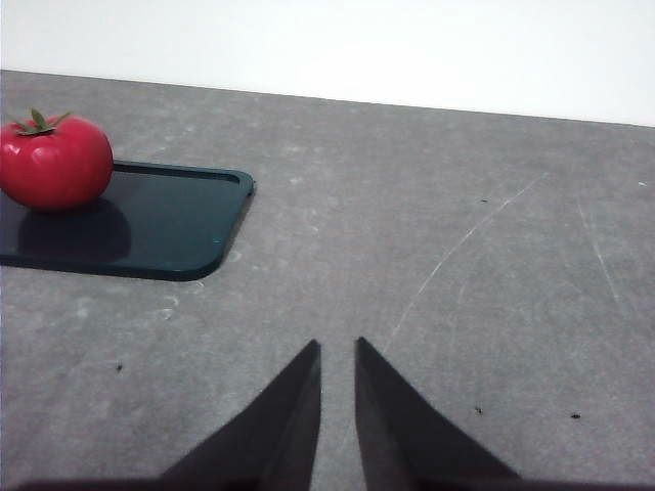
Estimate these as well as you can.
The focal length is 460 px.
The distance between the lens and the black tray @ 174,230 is 36.0 cm.
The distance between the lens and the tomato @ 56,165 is 33.2 cm.
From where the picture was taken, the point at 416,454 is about 7.2 cm away.
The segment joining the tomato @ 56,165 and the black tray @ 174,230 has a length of 9.2 cm.
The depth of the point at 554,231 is 41.2 cm.
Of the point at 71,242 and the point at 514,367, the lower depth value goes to the point at 514,367.
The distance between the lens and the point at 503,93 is 66.6 cm.
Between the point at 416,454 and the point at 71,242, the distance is 33.8 cm.
